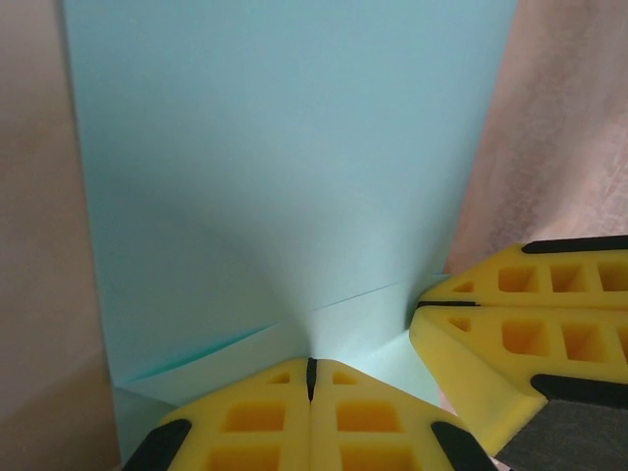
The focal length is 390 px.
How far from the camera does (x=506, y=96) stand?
110mm

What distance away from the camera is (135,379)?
6.7 cm

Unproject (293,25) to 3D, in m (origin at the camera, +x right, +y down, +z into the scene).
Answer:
(-0.002, -0.035, 0.062)

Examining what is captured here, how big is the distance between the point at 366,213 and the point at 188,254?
43mm

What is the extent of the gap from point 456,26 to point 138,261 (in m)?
0.083

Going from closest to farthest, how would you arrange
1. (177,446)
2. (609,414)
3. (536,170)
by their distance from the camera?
(177,446) < (609,414) < (536,170)

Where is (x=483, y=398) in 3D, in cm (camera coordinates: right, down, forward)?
(4.4, 4.0, 9.6)

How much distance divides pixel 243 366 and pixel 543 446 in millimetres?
75

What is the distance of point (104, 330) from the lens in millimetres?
61

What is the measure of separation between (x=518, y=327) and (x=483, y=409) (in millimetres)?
23

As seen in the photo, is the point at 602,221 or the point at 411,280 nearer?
the point at 411,280

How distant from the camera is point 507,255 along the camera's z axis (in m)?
0.118

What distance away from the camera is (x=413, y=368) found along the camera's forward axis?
134 millimetres

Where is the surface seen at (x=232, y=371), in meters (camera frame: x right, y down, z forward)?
(-0.016, 0.028, 0.081)

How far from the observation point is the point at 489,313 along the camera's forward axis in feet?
0.338

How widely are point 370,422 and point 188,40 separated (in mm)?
71

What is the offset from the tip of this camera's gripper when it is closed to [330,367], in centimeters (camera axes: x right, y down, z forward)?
(0.4, -0.6, -0.9)

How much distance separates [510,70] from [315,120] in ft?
0.231

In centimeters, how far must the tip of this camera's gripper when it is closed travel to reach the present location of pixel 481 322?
4.7

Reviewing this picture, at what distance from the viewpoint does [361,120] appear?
0.079 m

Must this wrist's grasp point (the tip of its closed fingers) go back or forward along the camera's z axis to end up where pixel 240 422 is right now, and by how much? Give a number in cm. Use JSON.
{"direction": "back", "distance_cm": 2.1}

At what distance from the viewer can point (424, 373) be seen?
14.2 centimetres

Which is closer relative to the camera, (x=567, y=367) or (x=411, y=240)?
(x=567, y=367)

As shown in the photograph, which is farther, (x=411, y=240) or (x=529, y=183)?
(x=529, y=183)

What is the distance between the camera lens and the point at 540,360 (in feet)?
0.290

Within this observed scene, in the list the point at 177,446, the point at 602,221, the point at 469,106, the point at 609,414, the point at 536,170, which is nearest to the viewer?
the point at 177,446

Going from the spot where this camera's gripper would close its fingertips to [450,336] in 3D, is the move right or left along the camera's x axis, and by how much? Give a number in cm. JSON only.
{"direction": "right", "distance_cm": 3.7}
